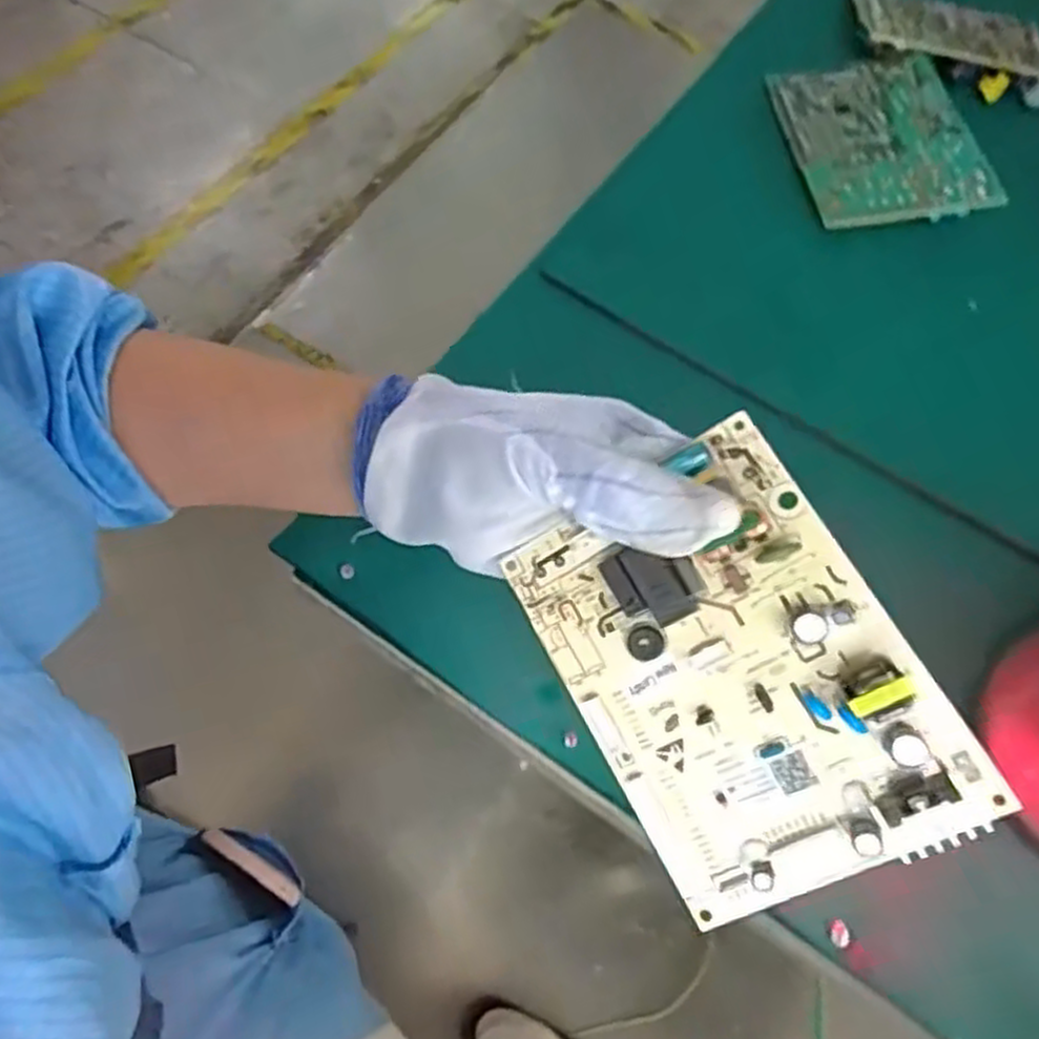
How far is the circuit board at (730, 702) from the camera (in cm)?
25.0
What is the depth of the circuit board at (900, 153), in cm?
49.1
